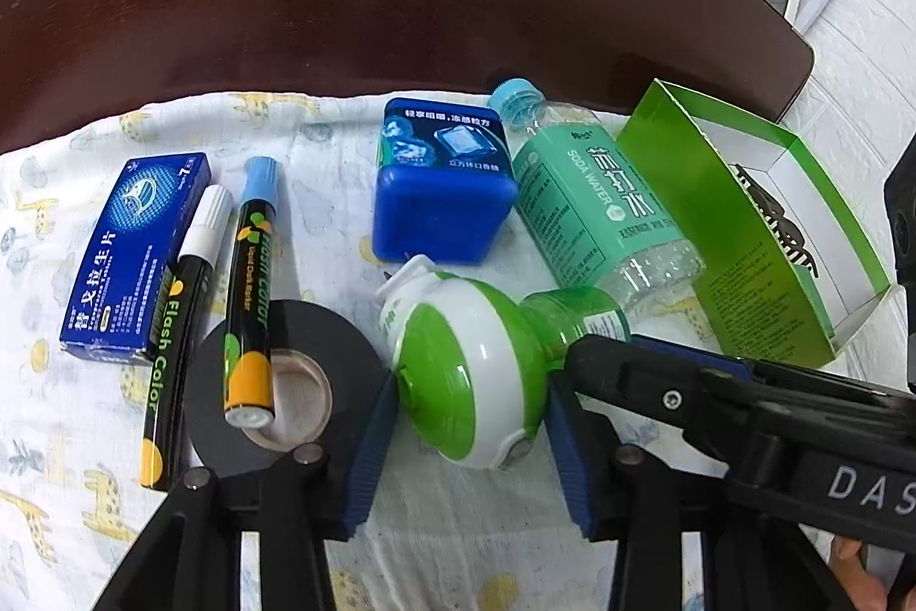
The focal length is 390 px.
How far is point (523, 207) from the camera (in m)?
0.192
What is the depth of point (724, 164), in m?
0.183
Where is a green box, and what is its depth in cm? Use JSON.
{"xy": [793, 276], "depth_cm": 15.2}
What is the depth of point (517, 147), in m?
0.221
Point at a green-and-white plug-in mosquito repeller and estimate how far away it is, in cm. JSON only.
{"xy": [474, 354], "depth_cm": 9.9}
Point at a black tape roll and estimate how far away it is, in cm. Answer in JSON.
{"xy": [314, 331], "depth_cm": 12.9}
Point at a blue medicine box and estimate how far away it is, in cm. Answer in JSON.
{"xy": [445, 184], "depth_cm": 13.6}
